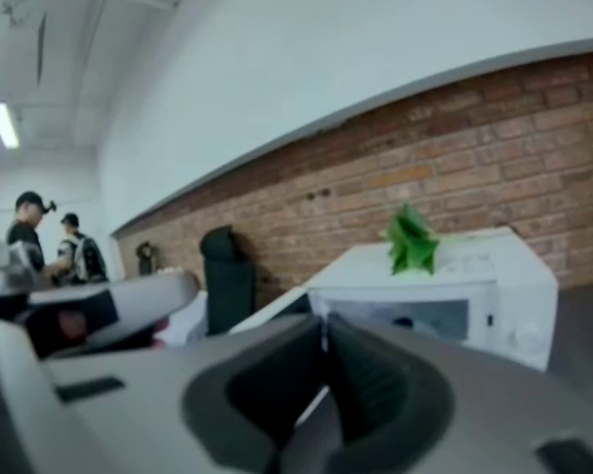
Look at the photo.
(1) hey which is further back, the spot at (x=131, y=253) or the spot at (x=439, y=333)
Tell me briefly.
Solution: The spot at (x=131, y=253), by depth.
(2) please estimate depth for the spot at (x=324, y=75)
Report lengths in centimeters. No need to be exact. Answer in a sentence.
Solution: The camera is 56 cm from the spot at (x=324, y=75).
(3) Camera distance of the spot at (x=327, y=6)? Report lengths in centimeters. No need to be exact. Tell me briefly.
Solution: 49 cm or so.
(4) Does the camera see the spot at (x=513, y=198) at a greater distance than the spot at (x=263, y=214)? True or false?
Solution: False.
(5) What's the z-distance of the spot at (x=324, y=211) from the camera? Report lengths in centimeters. No need to be exact. Answer in a sentence.
Solution: I'd say 83 cm.
(6) dist the spot at (x=439, y=333) to the spot at (x=513, y=198)? Report lengths in centimeters. No need to be exact. Tell me briefly.
Solution: Estimated: 42 cm.
(7) Give me the direct distance from the spot at (x=324, y=211) to the spot at (x=324, y=75). Report lengths in centimeters. No need to be exact. Tell me briefly.
Solution: About 47 cm apart.
